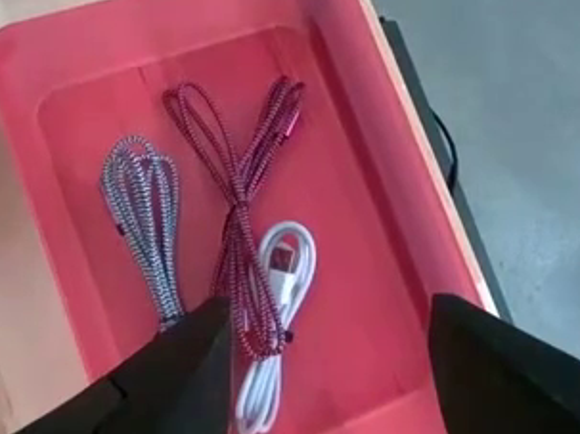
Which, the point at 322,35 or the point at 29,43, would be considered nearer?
the point at 29,43

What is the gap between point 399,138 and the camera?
33.8 centimetres

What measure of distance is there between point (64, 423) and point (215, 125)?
311 millimetres

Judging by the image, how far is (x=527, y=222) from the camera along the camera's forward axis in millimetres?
1352

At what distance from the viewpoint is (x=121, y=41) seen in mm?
338

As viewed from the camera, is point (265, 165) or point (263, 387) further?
point (265, 165)

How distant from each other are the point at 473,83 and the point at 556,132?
219mm

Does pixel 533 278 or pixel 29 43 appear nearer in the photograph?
pixel 29 43

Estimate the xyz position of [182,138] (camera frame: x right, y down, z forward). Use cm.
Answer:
(-6.2, -4.6, 36.0)

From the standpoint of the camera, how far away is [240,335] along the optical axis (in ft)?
1.090

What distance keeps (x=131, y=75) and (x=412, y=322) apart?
0.719 ft

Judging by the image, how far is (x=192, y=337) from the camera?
87 mm

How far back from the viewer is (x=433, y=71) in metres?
1.370

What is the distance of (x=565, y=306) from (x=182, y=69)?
1.200 meters

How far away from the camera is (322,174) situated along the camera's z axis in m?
0.374

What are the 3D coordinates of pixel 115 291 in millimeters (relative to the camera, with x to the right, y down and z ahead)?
(-96, 41, 340)

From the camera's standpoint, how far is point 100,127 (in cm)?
35.1
